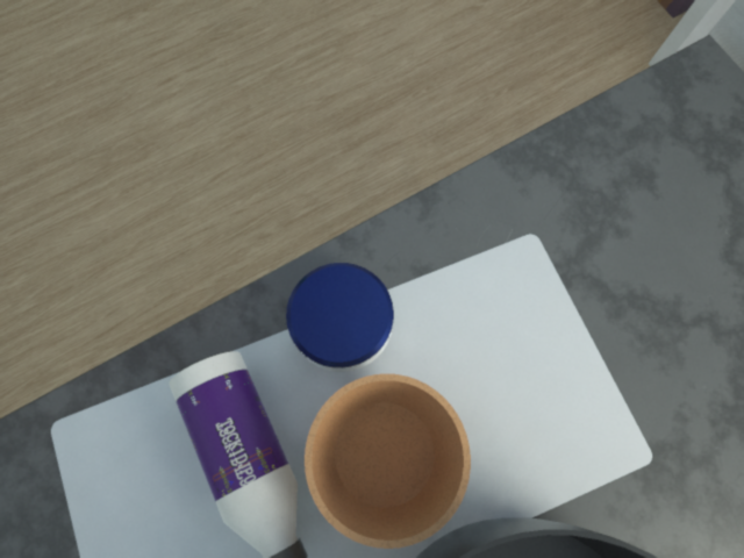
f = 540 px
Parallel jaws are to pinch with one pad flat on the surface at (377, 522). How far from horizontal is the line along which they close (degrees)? 8
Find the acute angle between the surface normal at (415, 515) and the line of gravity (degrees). 82
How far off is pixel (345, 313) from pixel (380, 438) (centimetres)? 10
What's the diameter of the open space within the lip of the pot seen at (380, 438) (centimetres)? 10
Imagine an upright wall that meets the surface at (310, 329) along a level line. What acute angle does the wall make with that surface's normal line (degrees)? 0
